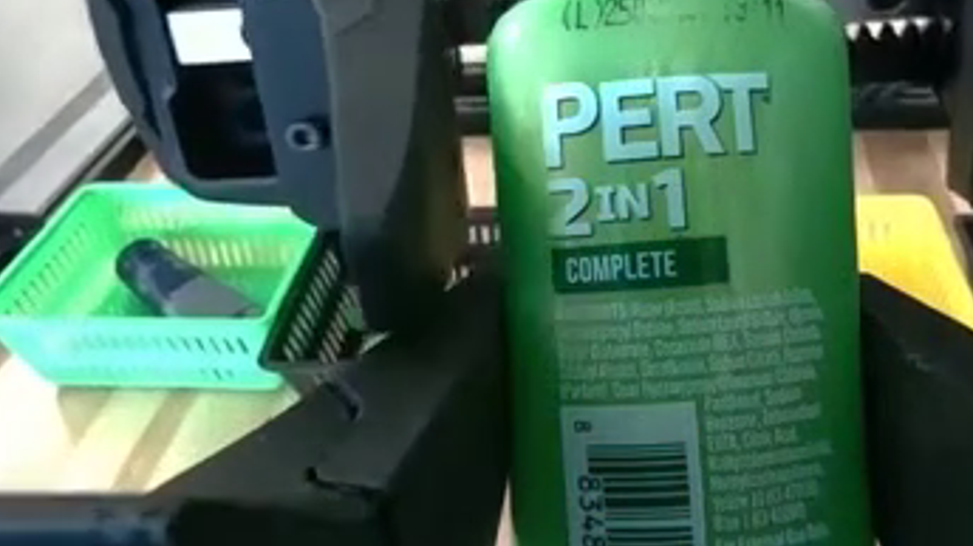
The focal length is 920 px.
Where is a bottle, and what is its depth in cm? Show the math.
Location: (666, 66)
Opposite edges: (503, 249), (853, 230)
Size in pixels = √((853 − 503)² + (249 − 230)²) = 351 px
Real size ≈ 3.5 cm
Depth = focal length × real size / size in pixels = 920 × 3.5 / 351 = 9.2 cm
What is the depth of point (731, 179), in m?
0.084
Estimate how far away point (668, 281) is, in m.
0.084
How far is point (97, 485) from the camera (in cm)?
41.3
